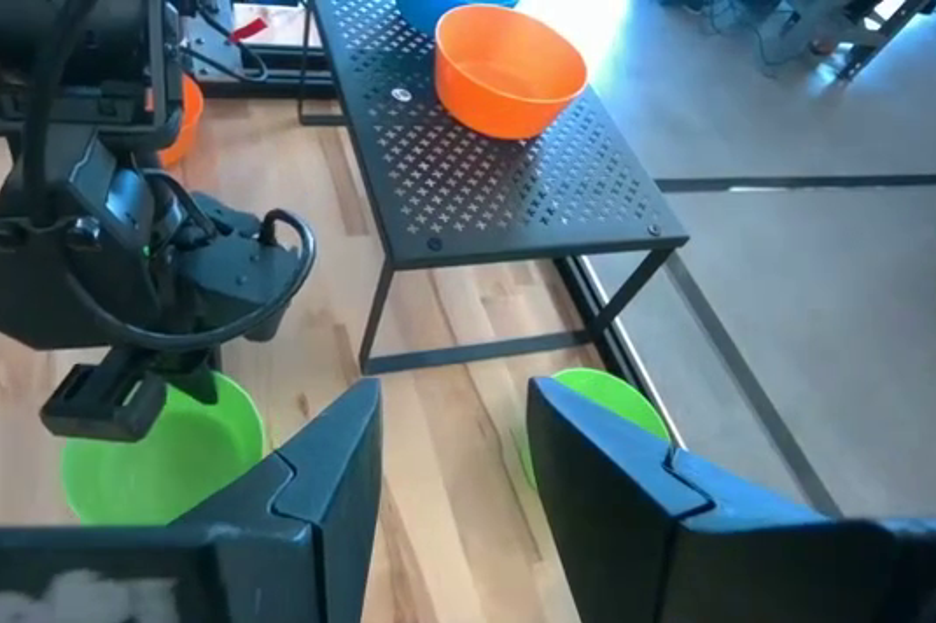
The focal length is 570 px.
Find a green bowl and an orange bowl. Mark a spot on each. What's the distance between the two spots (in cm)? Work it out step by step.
Green bowl: at (133, 483), depth ~ 37.8 cm
Orange bowl: at (511, 69), depth ~ 46.6 cm
Offset across the image ~ 41.2 cm
Depth offset = 46.6 - 37.8 = 8.8 cm
Straight-line distance = sqrt(offset across the image**2 + depth offset**2) = sqrt(41.2**2 + 8.8**2) = 42.1 cm
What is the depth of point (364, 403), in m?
0.092
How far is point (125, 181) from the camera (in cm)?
23.8
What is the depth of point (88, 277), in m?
0.219
